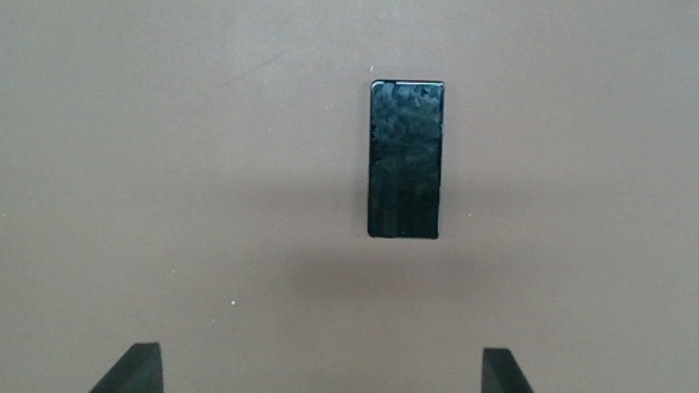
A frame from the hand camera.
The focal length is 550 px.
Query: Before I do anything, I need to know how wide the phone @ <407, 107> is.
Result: about 7.1 centimeters
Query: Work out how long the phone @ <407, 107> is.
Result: about 15.5 centimeters
